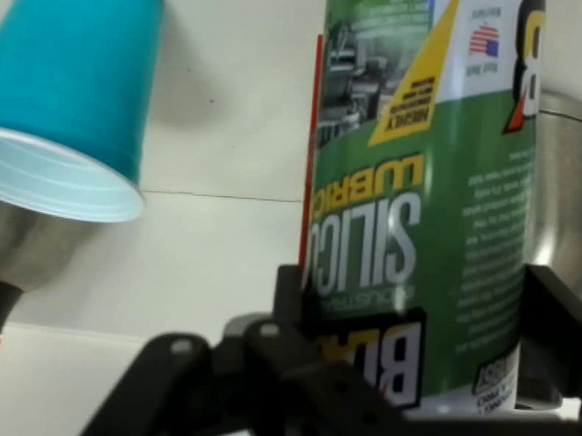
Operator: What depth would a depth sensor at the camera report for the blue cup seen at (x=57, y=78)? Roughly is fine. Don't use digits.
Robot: Twenty-two centimetres
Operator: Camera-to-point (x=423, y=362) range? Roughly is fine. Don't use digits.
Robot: Thirteen centimetres
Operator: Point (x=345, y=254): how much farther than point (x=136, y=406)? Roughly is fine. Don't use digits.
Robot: Four centimetres
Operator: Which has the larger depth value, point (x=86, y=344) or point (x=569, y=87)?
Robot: Point (x=86, y=344)
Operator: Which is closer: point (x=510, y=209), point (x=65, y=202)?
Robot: Point (x=510, y=209)
